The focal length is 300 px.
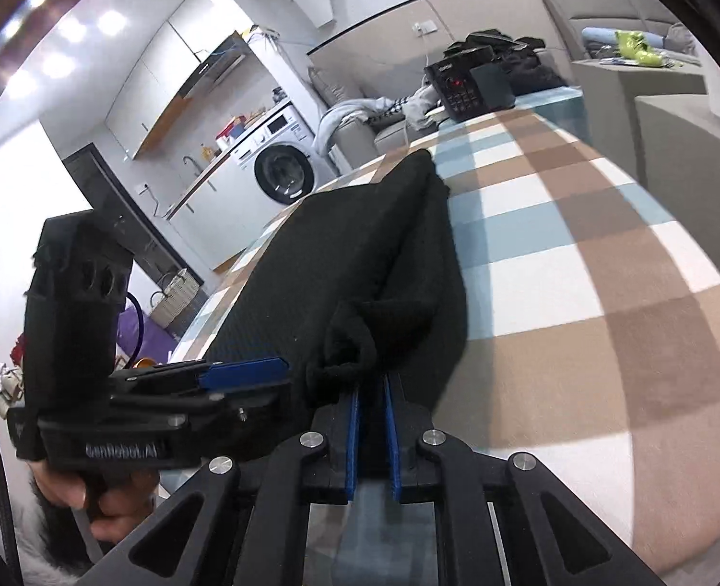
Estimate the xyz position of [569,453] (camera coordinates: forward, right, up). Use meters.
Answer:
(0.073, 0.076, -0.057)

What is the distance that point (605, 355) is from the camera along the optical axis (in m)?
0.089

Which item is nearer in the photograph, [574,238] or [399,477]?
[399,477]

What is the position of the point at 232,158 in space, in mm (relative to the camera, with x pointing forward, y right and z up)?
(1771, -898, 953)

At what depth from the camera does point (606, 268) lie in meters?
0.116

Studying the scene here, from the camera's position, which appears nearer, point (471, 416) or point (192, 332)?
point (471, 416)

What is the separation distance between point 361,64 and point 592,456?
7.610 feet

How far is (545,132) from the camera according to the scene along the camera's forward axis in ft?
0.918

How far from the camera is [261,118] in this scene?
1.599 meters

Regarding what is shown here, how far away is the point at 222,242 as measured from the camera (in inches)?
91.03

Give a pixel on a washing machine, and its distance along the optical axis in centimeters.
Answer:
(283, 165), 179.4 centimeters

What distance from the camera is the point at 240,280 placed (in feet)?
1.445

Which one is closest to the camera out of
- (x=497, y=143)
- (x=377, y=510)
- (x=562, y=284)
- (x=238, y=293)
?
(x=377, y=510)

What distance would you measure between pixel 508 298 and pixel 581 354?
55 millimetres

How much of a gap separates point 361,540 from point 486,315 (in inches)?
4.99

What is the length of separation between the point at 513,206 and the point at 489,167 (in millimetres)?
99

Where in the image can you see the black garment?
(355,265)

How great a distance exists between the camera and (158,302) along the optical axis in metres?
1.212

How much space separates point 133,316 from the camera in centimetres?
112.4
